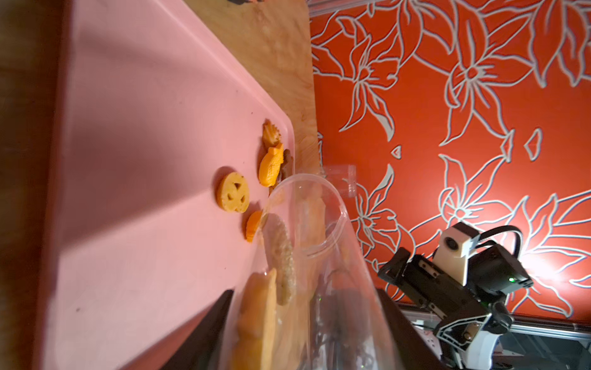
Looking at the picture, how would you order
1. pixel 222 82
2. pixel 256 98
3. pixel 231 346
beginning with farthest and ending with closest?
1. pixel 256 98
2. pixel 222 82
3. pixel 231 346

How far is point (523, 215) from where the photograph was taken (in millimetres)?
638

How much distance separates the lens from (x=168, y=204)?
145 mm

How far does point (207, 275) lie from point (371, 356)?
5.63 inches

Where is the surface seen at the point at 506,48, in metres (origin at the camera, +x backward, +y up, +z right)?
(-0.547, 0.346, 0.572)

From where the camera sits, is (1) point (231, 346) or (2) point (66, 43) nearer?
(1) point (231, 346)

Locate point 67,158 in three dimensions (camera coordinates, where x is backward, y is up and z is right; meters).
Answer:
(-0.098, 0.011, -0.102)

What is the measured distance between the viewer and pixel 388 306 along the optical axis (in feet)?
0.26

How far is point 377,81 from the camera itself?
0.66 meters

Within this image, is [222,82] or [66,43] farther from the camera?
[222,82]

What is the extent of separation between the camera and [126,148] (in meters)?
0.12

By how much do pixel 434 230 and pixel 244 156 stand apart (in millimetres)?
752

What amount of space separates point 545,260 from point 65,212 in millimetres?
1080

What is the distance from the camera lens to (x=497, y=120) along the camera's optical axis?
23.38 inches

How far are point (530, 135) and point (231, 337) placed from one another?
87.9cm

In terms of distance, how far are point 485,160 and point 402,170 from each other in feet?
0.76

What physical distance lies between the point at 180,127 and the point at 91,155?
5.8 centimetres

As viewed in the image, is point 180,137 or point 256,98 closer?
point 180,137

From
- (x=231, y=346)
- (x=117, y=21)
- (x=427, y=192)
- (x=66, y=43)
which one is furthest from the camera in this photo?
(x=427, y=192)

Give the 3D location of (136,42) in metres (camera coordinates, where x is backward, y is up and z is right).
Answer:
(-0.126, 0.079, -0.094)

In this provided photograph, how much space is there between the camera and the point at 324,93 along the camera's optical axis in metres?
0.71

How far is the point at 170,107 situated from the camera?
14.9 centimetres

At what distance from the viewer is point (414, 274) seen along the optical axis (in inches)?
15.58
